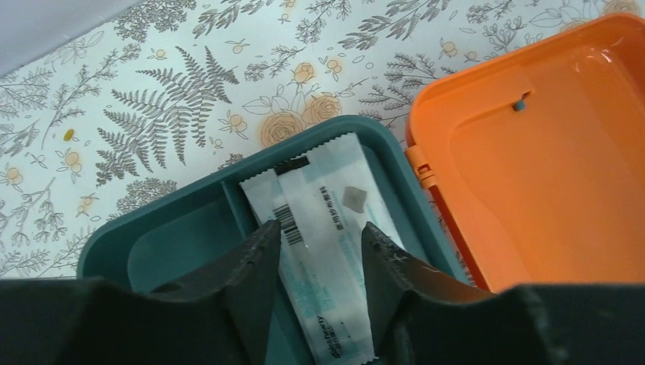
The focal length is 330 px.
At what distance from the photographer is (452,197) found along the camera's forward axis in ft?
0.496

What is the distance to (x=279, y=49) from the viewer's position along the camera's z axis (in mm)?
291

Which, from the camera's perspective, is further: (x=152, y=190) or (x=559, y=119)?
(x=152, y=190)

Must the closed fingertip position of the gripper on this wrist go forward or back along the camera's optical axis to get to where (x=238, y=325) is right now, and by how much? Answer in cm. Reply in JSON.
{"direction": "back", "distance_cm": 7.5}

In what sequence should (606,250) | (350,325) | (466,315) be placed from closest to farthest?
(466,315) < (350,325) < (606,250)

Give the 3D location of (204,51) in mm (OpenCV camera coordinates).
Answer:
(-110, -123, 297)

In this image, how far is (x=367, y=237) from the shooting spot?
12.2 cm

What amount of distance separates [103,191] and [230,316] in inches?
11.16

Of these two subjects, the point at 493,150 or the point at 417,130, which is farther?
the point at 493,150

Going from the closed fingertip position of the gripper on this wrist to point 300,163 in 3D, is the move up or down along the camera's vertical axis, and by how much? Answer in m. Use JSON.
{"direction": "up", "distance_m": 0.030}

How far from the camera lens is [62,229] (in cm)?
28.7

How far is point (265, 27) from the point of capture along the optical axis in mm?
295

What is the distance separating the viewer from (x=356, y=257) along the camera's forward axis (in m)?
0.155

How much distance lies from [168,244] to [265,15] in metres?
0.228

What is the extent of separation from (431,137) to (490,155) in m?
0.041

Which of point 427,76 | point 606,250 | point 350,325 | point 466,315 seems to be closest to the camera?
point 466,315

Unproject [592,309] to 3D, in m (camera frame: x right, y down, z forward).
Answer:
(0.026, 0.012, 0.032)

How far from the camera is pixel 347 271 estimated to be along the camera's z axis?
0.154 metres

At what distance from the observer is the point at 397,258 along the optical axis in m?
0.096

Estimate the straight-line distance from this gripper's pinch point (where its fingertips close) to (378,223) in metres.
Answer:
0.029

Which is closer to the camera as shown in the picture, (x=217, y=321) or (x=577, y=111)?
(x=217, y=321)

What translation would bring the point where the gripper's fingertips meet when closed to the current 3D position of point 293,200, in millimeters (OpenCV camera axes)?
(-12, -12, 9)

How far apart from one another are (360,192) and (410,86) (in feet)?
0.521

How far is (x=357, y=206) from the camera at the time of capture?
0.514 ft

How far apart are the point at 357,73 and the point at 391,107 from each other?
0.043 m

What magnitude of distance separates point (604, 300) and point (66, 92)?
396 millimetres

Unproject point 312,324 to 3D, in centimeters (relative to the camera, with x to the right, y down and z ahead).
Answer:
(-0.5, 6.5, 15.3)
